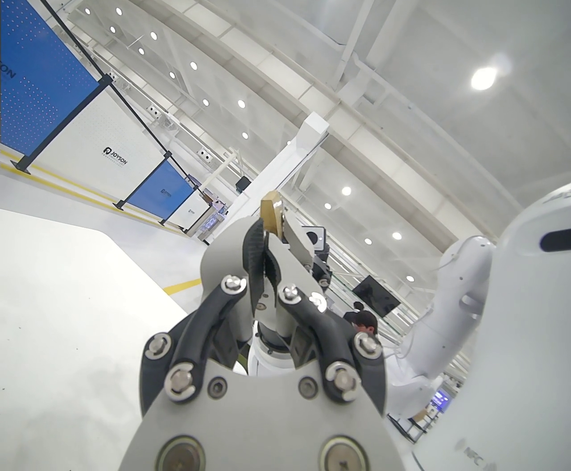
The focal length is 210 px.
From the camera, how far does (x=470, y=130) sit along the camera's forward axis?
406.6 cm

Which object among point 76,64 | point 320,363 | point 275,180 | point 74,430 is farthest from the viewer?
point 275,180

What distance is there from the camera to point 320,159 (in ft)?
19.637

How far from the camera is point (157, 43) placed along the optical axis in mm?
5945

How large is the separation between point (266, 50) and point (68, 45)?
220.93 inches

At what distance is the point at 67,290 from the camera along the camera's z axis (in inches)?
12.89

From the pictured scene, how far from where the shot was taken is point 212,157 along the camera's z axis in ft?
21.942

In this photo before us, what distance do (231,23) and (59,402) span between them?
26.474ft

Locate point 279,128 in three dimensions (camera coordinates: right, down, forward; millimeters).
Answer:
(259, -3199, 6168)

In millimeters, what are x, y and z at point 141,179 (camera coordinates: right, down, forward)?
(-1927, -881, 3142)

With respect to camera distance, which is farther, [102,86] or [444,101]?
[444,101]

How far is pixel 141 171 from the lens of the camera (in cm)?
302.9

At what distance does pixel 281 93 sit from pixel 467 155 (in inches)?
182.28

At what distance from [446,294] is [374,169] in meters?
5.747

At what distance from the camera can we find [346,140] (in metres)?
5.334

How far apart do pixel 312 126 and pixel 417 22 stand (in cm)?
247.7

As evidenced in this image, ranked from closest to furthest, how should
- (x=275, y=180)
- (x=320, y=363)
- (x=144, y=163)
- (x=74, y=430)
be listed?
(x=320, y=363), (x=74, y=430), (x=144, y=163), (x=275, y=180)

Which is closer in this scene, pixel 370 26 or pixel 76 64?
pixel 76 64

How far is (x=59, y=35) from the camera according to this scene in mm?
1337

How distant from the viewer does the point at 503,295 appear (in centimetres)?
28.1

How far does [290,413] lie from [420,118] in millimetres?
6153

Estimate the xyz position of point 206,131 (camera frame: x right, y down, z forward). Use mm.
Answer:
(-2125, -3546, 7014)

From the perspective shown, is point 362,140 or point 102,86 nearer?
point 102,86
